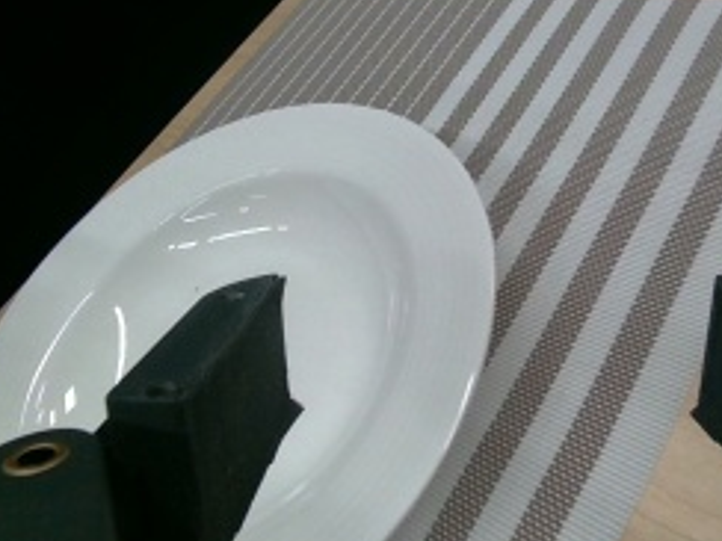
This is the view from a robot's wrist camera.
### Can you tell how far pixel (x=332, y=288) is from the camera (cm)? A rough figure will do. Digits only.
25

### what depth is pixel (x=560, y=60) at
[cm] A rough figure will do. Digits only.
27

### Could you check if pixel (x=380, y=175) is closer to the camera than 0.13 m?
no

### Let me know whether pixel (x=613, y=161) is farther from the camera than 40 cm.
no

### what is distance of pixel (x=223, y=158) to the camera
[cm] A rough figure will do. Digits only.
28

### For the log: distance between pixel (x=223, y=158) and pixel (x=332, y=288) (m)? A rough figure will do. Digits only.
0.08

